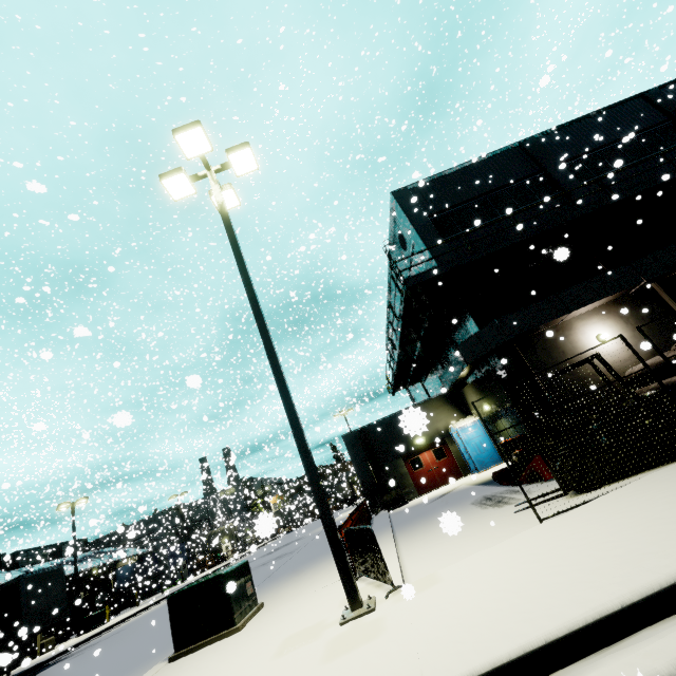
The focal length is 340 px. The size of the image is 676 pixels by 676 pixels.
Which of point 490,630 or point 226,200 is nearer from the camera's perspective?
point 490,630

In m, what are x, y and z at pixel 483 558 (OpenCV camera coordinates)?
(2.07, 3.15, 4.83)

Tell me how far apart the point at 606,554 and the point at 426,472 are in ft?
61.3

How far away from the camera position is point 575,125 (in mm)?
19672

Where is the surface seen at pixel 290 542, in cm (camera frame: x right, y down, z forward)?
(-455, 1980, 3275)

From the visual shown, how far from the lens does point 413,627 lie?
365cm

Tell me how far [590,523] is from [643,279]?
14430mm

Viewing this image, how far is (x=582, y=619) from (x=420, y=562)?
4645 mm

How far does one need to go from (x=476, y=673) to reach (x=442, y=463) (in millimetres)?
19922

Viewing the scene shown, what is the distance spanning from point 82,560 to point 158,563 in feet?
33.2

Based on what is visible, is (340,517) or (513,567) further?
(340,517)

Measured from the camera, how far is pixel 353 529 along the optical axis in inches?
247

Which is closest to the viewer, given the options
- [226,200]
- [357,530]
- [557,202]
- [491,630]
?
[491,630]

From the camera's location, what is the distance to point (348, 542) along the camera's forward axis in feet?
22.4

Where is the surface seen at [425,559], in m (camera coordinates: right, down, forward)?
(1.73, 4.39, 6.70)

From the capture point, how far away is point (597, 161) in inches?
734

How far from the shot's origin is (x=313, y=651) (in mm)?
4195

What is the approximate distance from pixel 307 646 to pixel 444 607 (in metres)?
1.95

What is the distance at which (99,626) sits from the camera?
26.5 m

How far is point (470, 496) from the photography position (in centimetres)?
1195

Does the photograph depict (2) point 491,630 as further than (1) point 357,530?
No

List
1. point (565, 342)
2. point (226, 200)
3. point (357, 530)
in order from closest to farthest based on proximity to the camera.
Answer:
point (357, 530)
point (226, 200)
point (565, 342)

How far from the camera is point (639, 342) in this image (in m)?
14.5
